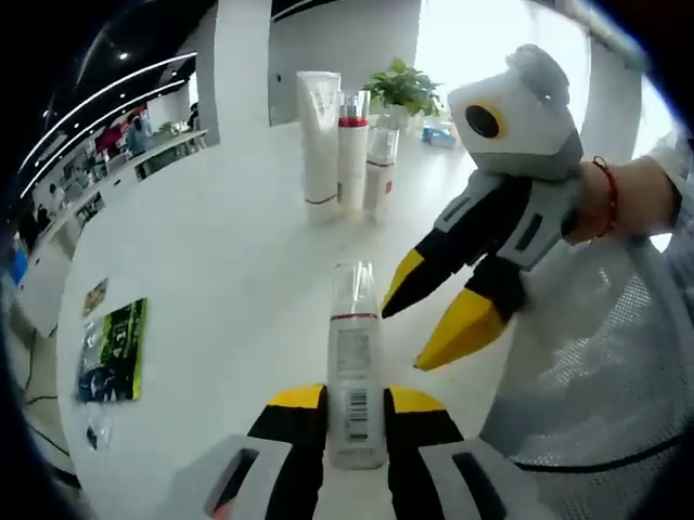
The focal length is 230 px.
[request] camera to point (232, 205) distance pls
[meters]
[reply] 0.320 meters or so.
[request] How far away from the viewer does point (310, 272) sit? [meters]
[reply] Roughly 0.225 meters from the viewpoint.
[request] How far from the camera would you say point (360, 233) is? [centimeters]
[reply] Roughly 27.5 centimeters.
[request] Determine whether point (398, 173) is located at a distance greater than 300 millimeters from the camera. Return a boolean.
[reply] True
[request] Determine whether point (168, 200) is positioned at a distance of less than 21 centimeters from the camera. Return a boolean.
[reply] False
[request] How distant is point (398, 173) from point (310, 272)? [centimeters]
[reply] About 32.6 centimeters apart.
